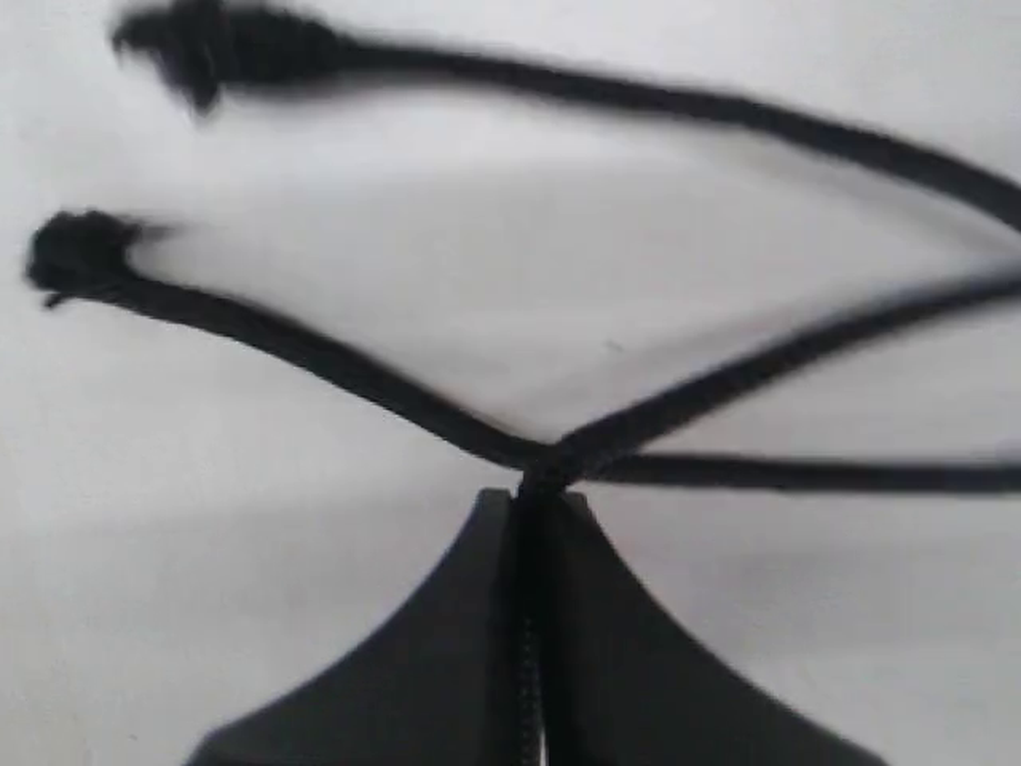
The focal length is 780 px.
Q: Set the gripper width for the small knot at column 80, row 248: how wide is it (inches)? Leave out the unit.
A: 0.7
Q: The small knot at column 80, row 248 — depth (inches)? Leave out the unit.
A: 5.7
